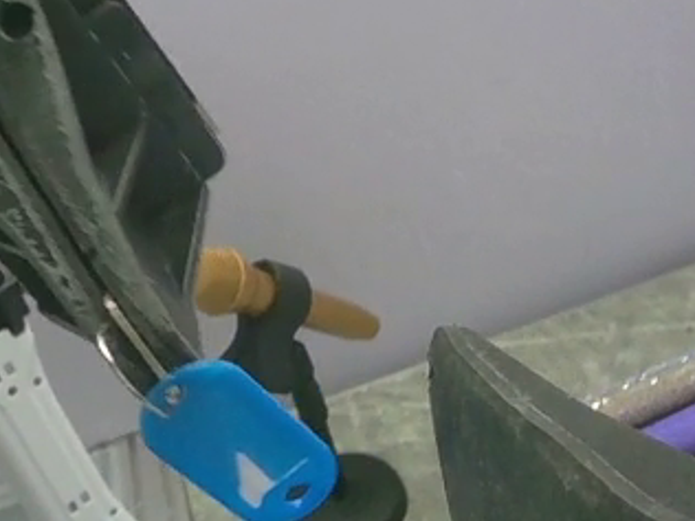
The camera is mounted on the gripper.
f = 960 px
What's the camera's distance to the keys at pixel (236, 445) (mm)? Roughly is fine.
Maybe 168mm.

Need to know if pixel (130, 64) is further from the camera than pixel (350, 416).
No.

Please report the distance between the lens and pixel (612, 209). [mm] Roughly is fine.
1023mm, roughly.

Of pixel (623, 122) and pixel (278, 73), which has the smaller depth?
Pixel (278, 73) is closer to the camera.

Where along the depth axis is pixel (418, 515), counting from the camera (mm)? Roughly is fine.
Roughly 836mm.

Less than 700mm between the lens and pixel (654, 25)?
No.

